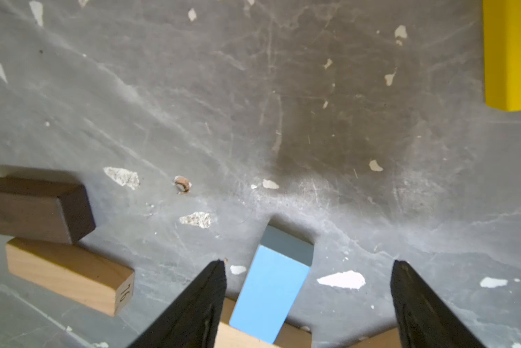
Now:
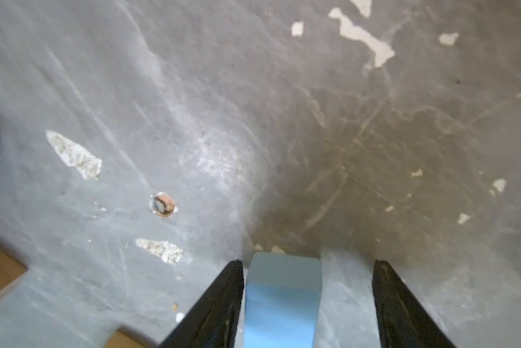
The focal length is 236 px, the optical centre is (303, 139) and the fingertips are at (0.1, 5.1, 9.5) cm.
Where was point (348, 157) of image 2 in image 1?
[272, 82]
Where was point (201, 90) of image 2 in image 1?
[162, 92]
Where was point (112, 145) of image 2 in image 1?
[137, 158]
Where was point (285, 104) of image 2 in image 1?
[212, 69]
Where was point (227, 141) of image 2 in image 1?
[193, 117]
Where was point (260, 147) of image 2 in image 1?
[213, 109]
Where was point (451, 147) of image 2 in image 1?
[340, 26]
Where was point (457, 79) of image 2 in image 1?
out of view
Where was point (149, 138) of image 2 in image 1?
[152, 142]
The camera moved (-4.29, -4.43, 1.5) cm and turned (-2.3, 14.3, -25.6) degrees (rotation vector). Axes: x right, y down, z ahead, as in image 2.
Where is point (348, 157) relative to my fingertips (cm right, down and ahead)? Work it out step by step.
Same point in image 1: (272, 82)
Lens distortion: small
With the camera's turn undone = (272, 82) rotated by (2.3, -14.3, 25.6) degrees = (243, 47)
Shift in y = 47 − 157 = -110 px
Pixels from centre = 47 − 139 = -92 px
Depth = (focal length × move down − pixels from centre × move ahead) ÷ shift = (236 × (-4.43) − (-92) × 1.5) ÷ (-110) = (-1045.48 − (-138)) ÷ (-110) = -907.48 ÷ (-110) = 8.2 cm
Right of the camera = (x − centre x) × depth ÷ focal length = (348 − 303) × 8.2 ÷ 236 = 1.6 cm
Down from the camera = (y − centre y) × depth ÷ focal length = (157 − 139) × 8.2 ÷ 236 = 0.6 cm
From the fingertips = (right, down, depth) − fingertips = (1.6, 0.6, 8.2) − (0.1, 5.1, 9.5) = (1.5, -4.5, -1.3) cm
Would the fingertips close on that exact spot? no
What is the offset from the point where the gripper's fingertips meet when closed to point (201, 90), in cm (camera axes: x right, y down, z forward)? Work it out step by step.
Same point in image 1: (162, 92)
Lens distortion: small
With the camera's turn undone = (162, 92) rotated by (2.3, -14.3, 25.6) degrees = (113, -11)
Shift in y = -11 − 90 = -101 px
Pixels from centre = -11 − 139 = -150 px
Depth = (focal length × move down − pixels from centre × move ahead) ÷ shift = (236 × (-4.43) − (-150) × 1.5) ÷ (-101) = (-1045.48 − (-225)) ÷ (-101) = -820.48 ÷ (-101) = 8.1 cm
Right of the camera = (x − centre x) × depth ÷ focal length = (201 − 303) × 8.1 ÷ 236 = -3.5 cm
Down from the camera = (y − centre y) × depth ÷ focal length = (90 − 139) × 8.1 ÷ 236 = -1.7 cm
From the fingertips = (right, down, depth) − fingertips = (-3.5, -1.7, 8.1) − (0.1, 5.1, 9.5) = (-3.6, -6.8, -1.4) cm
Would the fingertips close on that exact spot? no
